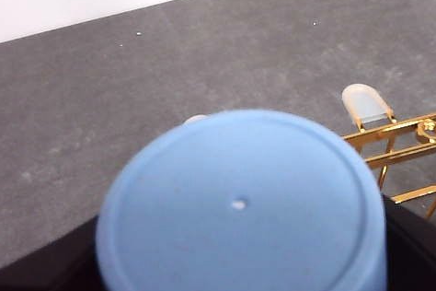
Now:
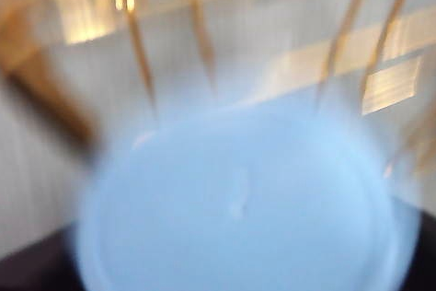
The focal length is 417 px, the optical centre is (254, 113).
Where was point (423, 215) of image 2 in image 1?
on the gripper
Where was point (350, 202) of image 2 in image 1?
moved
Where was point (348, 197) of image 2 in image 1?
moved
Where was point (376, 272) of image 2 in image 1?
on the gripper
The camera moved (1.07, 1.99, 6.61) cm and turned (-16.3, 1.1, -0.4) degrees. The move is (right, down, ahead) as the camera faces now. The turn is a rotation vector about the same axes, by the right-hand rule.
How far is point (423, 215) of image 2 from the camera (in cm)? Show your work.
In image 1: it moves with the camera, so can't triangulate
Depth ≈ 8.5 cm
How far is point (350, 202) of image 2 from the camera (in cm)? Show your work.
In image 1: it moved, so can't triangulate
Depth ≈ 7.9 cm
